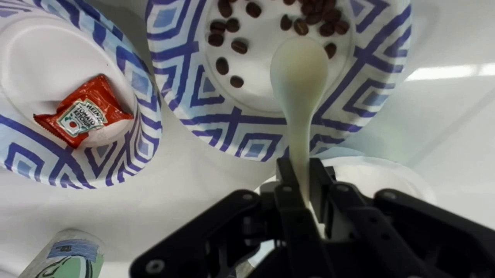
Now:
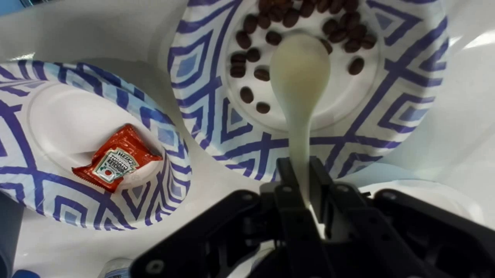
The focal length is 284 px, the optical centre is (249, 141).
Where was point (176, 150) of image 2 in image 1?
[149, 101]
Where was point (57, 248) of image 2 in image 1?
[3, 211]
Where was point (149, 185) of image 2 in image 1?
[115, 145]
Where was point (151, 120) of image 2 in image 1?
[126, 62]
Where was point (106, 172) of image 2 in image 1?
[71, 124]
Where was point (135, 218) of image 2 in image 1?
[95, 177]
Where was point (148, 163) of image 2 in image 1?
[117, 121]
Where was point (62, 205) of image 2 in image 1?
[17, 153]
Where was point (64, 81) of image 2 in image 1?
[39, 3]
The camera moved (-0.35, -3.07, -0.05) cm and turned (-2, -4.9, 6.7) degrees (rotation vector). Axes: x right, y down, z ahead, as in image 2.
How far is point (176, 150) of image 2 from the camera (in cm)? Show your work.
Match in image 1: (149, 101)
Lens distortion: small
With the camera's turn undone = (149, 101) rotated by (2, 4.9, -6.7) degrees = (171, 102)
Parallax in y = 102 - 150 = -48 px
Pixels from centre = 102 - 141 = -39 px
Depth = (focal length * move down - pixels from centre * move ahead) / parallax = (284 * (-3.07) - (-39) * (-0.05)) / (-48) = (-871.88 - 1.95) / (-48) = -873.83 / (-48) = 18.2 cm
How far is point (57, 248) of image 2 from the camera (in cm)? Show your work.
Match in image 1: (3, 211)
Lens distortion: small
With the camera's turn undone = (3, 211) rotated by (2, 4.9, -6.7) degrees = (53, 221)
Parallax in y = 221 - 248 = -27 px
Pixels from centre = 221 - 141 = 80 px
Depth = (focal length * move down - pixels from centre * move ahead) / parallax = (284 * (-3.07) - 80 * (-0.05)) / (-27) = (-871.88 - (-4)) / (-27) = -867.88 / (-27) = 32.1 cm
